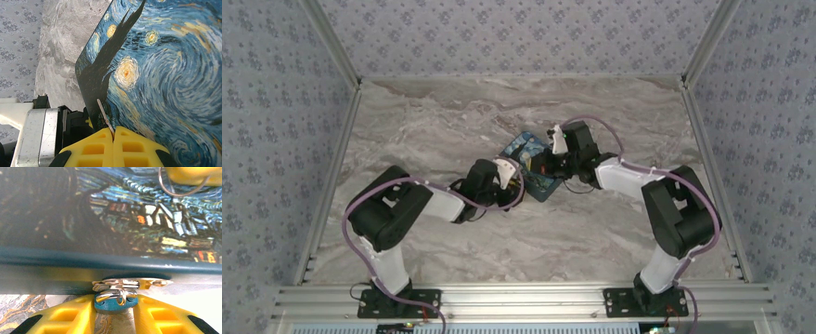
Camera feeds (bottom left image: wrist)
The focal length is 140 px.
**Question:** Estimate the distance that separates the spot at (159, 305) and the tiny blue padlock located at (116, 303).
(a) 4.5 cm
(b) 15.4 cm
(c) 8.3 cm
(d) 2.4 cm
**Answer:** (d) 2.4 cm

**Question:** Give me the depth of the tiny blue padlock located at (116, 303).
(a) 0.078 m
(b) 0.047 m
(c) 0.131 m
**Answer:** (a) 0.078 m

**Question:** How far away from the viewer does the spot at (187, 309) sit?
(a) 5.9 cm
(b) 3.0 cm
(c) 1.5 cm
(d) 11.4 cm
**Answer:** (d) 11.4 cm

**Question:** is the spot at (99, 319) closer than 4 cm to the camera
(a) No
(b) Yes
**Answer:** (a) No

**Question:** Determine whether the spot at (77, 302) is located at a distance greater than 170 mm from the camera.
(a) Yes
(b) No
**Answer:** (b) No

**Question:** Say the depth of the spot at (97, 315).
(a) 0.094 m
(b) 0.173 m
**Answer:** (a) 0.094 m

